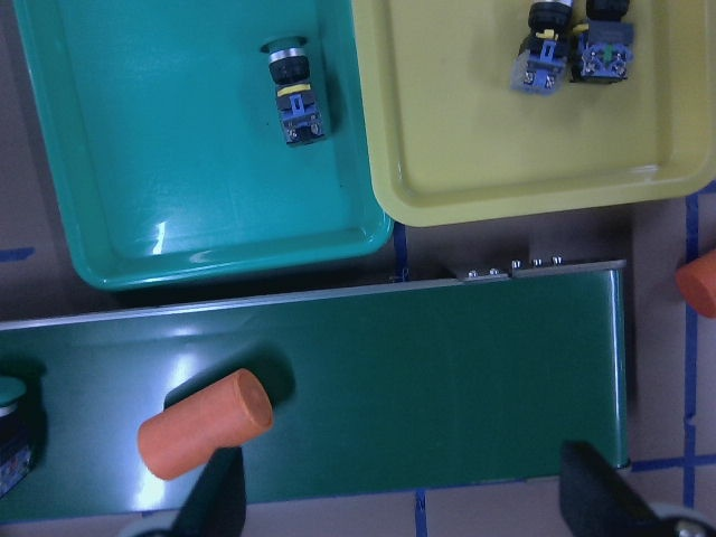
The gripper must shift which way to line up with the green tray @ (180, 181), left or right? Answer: left
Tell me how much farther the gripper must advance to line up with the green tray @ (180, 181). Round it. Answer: approximately 28 cm
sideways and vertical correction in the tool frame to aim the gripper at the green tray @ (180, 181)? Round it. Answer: left: 16 cm, up: 10 cm
